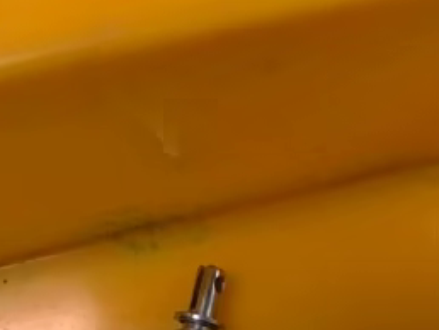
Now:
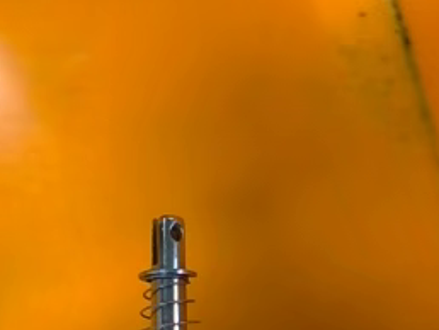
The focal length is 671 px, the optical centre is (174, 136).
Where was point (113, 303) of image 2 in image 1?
out of view
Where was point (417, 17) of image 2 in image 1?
out of view
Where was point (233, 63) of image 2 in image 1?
out of view
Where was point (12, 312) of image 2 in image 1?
out of view
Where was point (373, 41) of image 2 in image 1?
out of view
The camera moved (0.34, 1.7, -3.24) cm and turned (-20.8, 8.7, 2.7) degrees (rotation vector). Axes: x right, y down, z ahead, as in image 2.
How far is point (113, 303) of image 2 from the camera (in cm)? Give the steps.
Match in image 1: out of view, so can't triangulate
Depth by eye ≈ 15.9 cm
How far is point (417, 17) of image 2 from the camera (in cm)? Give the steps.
Match in image 1: out of view, so can't triangulate
Depth by eye ≈ 16.2 cm
